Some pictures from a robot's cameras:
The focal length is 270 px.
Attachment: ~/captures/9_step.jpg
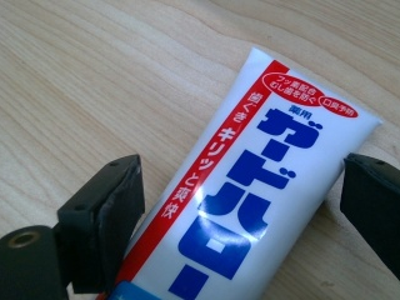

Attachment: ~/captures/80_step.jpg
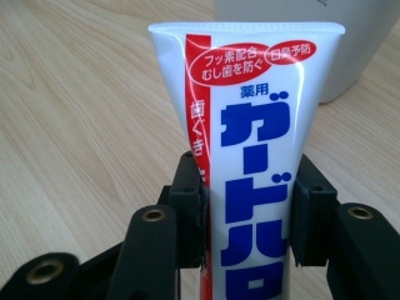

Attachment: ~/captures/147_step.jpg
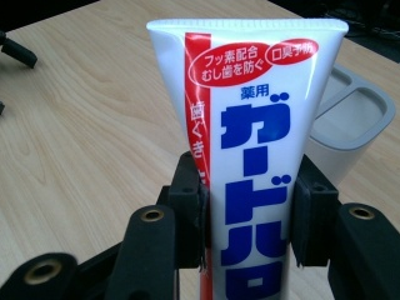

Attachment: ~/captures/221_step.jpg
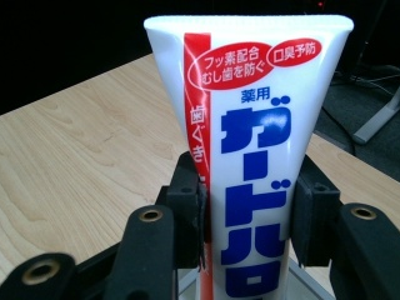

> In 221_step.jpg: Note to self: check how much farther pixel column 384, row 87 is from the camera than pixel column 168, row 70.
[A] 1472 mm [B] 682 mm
[A]
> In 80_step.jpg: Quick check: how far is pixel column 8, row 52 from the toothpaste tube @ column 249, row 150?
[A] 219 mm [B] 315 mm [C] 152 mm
[B]
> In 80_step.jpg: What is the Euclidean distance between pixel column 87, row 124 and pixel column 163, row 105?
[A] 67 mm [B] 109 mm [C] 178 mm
[A]
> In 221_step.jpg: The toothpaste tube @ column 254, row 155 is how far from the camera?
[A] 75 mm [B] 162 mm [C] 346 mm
[A]
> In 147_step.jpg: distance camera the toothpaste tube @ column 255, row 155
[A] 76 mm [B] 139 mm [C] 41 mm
[A]
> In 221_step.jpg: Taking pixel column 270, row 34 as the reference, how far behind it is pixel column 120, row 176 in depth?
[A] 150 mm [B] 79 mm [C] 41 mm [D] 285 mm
[D]
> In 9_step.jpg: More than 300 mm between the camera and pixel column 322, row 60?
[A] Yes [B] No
[B]
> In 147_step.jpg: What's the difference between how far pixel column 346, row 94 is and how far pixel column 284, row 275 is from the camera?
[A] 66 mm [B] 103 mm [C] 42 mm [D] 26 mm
[B]
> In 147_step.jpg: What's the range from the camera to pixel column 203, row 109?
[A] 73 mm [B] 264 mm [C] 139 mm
[A]
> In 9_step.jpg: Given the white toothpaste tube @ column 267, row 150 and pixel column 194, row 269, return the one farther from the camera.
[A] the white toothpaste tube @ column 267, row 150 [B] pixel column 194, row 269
[A]
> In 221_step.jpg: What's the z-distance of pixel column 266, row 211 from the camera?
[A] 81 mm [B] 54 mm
[A]
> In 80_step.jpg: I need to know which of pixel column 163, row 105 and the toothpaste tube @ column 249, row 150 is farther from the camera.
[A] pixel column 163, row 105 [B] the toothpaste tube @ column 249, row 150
[A]
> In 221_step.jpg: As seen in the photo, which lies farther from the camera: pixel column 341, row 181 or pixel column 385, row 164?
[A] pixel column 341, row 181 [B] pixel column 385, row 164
[B]
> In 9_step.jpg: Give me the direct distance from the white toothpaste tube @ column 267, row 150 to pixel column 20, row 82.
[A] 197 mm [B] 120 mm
[B]
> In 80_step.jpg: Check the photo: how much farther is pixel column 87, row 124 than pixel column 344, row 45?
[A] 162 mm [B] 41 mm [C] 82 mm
[C]
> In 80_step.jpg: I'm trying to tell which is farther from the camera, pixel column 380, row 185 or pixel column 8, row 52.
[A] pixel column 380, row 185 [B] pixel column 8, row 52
[B]
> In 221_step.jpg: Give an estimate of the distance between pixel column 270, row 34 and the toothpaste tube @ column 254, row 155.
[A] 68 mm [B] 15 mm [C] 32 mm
[C]
